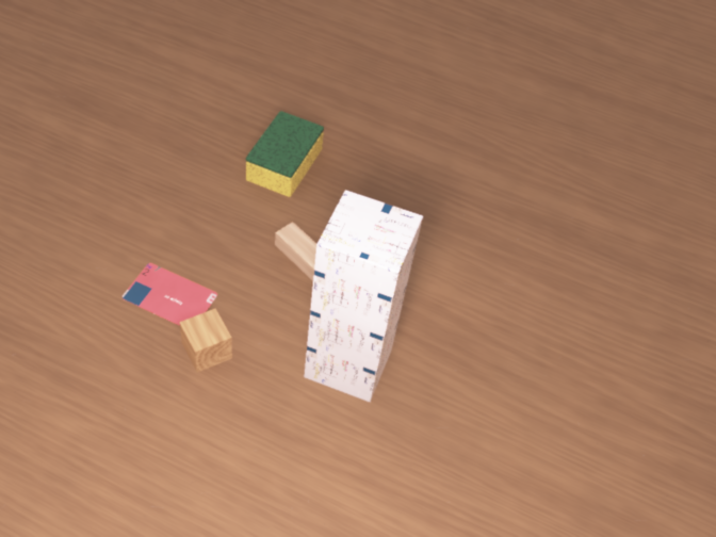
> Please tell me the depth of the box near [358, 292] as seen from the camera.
about 76.4 centimeters
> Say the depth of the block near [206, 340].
about 87.2 centimeters
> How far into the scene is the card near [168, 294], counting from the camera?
about 94.6 centimeters
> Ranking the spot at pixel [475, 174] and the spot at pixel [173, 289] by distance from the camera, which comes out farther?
the spot at pixel [475, 174]
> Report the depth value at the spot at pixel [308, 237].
about 98.2 centimeters
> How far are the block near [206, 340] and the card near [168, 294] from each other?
about 9.9 centimeters
